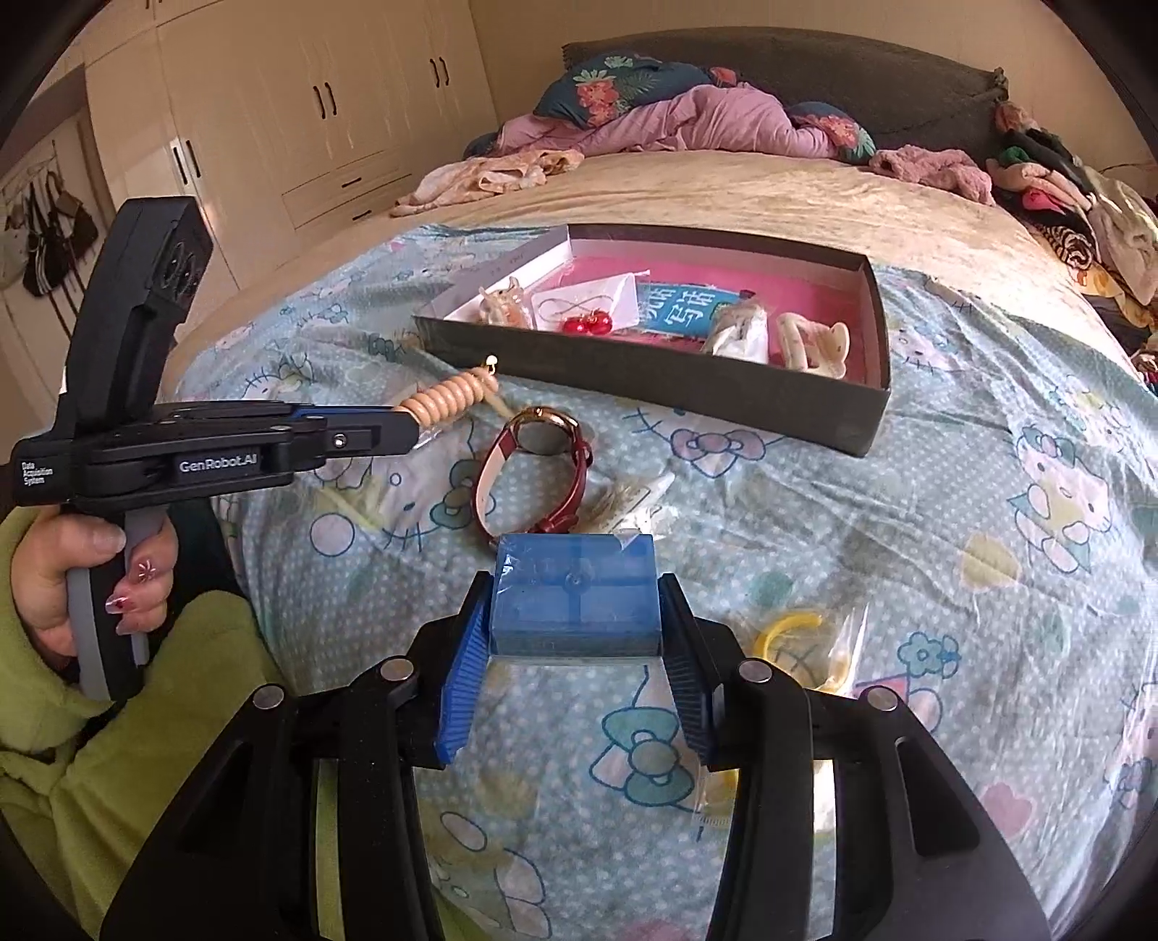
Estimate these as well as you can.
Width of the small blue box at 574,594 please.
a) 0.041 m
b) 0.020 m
a
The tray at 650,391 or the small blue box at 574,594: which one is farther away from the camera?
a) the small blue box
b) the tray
b
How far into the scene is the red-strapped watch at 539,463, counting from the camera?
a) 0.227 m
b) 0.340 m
a
